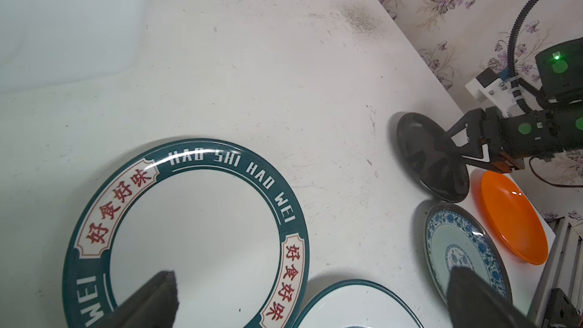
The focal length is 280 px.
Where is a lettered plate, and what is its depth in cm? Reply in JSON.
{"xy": [197, 210], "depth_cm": 24.6}
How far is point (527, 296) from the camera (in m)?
0.414
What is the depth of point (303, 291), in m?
0.242
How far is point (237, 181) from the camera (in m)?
0.276
